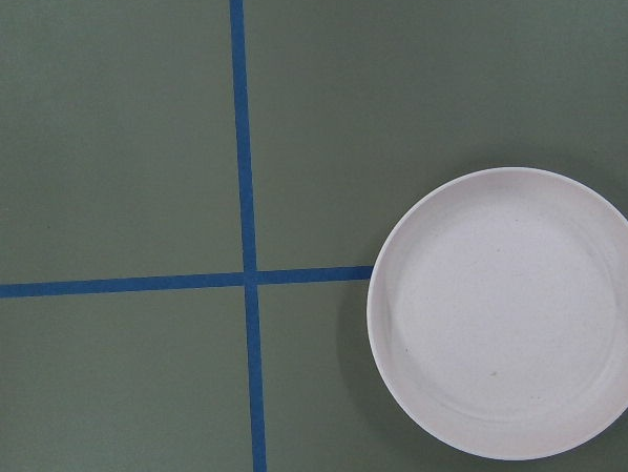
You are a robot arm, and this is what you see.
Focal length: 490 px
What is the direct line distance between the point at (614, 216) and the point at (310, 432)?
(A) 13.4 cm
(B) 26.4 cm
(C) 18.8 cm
B
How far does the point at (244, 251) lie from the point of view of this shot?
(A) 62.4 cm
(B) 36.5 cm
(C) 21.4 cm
B
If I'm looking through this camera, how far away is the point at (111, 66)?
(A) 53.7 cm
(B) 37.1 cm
B
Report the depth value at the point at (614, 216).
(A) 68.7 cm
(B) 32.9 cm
B
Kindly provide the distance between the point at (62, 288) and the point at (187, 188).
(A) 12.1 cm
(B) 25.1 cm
A
